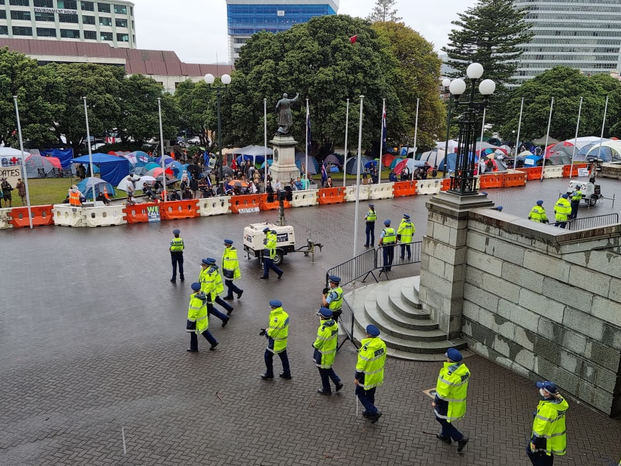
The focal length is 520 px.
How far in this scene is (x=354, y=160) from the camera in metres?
36.5

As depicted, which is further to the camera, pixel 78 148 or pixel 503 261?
pixel 78 148

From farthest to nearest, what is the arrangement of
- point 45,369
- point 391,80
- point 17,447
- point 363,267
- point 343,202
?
point 391,80 → point 343,202 → point 363,267 → point 45,369 → point 17,447

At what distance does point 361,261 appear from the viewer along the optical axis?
57.3ft

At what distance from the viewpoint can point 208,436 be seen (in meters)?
8.76

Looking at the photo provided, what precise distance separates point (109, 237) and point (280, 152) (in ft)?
40.7

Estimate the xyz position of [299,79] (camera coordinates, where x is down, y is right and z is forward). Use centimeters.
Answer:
(-1011, -70, 3440)

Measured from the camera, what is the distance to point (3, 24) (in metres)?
78.9

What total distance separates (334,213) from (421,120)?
1933cm

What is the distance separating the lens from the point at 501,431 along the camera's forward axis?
8.97 metres

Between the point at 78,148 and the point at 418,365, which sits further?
the point at 78,148

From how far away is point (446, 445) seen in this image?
28.3 ft

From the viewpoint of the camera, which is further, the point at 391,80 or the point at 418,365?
the point at 391,80

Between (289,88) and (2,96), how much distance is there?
21.5 metres

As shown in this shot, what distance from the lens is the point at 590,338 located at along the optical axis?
30.4 ft

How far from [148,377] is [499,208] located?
997cm

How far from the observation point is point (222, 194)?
26.7 m

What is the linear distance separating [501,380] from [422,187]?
21383 mm

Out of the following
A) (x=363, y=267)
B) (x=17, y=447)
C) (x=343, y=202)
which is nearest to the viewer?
(x=17, y=447)

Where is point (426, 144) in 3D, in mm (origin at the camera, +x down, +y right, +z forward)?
(-7103, 9306, 41822)

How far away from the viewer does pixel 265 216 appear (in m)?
25.1

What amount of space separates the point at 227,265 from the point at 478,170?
24.3 meters

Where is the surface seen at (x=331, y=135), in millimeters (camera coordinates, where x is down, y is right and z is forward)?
(-6469, 1367, 34642)
